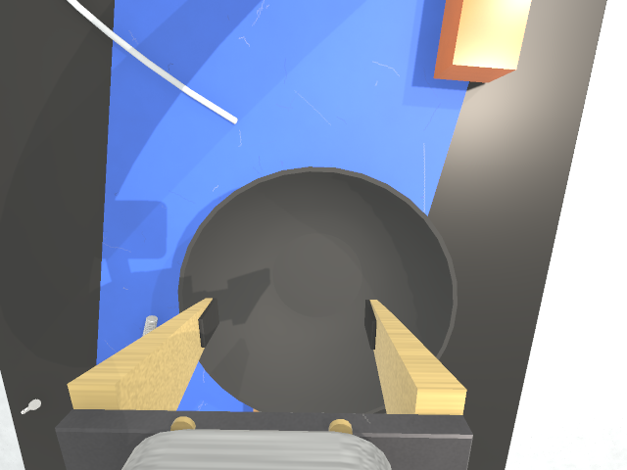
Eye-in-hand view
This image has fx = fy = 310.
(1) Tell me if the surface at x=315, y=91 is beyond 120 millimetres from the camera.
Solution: Yes.
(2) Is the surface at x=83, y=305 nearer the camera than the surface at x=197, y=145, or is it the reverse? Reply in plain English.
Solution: Depth-wise, of the surface at x=83, y=305 and the surface at x=197, y=145, the nearer is the surface at x=197, y=145.
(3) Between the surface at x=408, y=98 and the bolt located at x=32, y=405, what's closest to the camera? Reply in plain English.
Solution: Between the bolt located at x=32, y=405 and the surface at x=408, y=98, the nearer to the camera turns out to be the surface at x=408, y=98.
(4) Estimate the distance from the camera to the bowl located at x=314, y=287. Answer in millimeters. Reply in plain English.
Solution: The distance from the camera to the bowl located at x=314, y=287 is 272 millimetres.
